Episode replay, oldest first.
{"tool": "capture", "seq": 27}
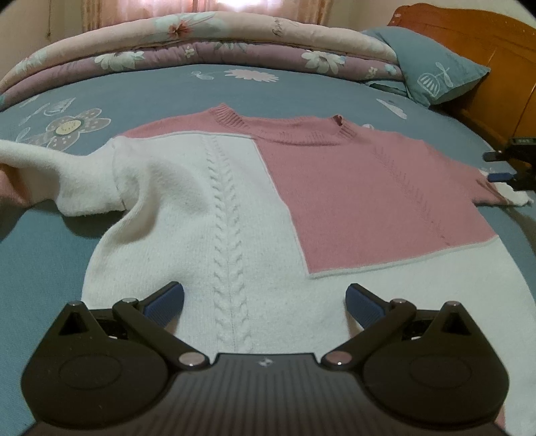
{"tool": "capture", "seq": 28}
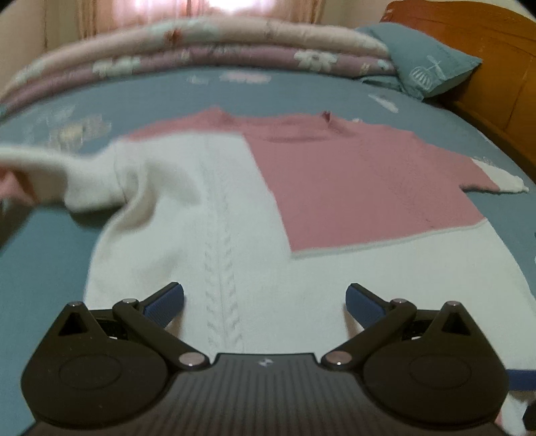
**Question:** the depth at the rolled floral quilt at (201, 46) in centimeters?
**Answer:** 67.8 cm

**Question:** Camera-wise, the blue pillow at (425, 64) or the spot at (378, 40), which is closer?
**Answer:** The blue pillow at (425, 64)

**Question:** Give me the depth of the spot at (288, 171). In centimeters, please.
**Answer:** 26.7 cm

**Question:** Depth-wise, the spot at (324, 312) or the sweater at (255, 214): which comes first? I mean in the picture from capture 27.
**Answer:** The spot at (324, 312)

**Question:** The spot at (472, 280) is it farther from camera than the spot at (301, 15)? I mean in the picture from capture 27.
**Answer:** No

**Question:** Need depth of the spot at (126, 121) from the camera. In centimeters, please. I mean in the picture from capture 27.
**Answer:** 32.2 cm

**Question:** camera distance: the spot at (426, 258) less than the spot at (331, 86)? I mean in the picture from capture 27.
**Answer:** Yes

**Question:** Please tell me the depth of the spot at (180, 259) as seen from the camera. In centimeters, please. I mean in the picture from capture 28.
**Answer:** 17.0 cm

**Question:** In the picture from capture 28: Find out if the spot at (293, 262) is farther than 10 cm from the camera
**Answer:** Yes

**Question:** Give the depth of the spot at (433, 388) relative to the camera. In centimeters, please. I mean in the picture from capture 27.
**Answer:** 4.1 cm

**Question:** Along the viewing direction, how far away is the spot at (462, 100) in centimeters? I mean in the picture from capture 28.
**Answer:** 70.4 cm

